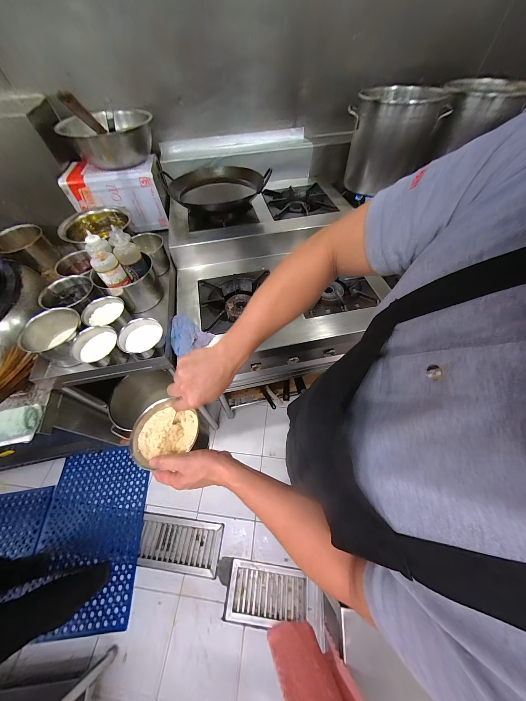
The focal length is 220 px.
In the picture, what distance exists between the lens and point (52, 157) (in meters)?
0.856

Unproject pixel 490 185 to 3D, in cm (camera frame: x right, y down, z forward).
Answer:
(17.1, -12.4, 16.9)

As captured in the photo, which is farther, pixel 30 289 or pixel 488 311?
pixel 30 289

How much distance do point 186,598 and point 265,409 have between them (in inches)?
36.39

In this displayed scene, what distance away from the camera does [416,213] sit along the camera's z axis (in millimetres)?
226

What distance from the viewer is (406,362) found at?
0.640 ft

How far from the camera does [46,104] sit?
86.8 centimetres

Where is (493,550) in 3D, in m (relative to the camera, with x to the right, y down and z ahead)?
(0.129, 0.112, 0.126)

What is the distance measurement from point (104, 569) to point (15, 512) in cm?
59.7

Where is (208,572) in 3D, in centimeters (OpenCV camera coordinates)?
(-25.3, 102.8, 103.9)

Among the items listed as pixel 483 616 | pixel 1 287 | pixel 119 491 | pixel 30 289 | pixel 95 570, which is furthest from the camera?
pixel 119 491

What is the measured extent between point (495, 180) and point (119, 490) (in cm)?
168.8

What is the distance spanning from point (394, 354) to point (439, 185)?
161 millimetres

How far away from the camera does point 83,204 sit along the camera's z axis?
919mm

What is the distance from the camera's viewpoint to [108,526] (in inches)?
44.97

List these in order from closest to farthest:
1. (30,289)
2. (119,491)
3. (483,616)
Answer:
(483,616), (30,289), (119,491)

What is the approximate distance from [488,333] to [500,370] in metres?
0.026

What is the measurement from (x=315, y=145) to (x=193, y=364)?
52.30 inches

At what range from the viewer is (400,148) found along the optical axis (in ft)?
2.920

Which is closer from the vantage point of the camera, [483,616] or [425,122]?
[483,616]

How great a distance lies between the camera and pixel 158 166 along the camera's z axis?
0.989 meters

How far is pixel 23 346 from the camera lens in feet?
1.949

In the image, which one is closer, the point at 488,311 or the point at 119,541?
the point at 488,311
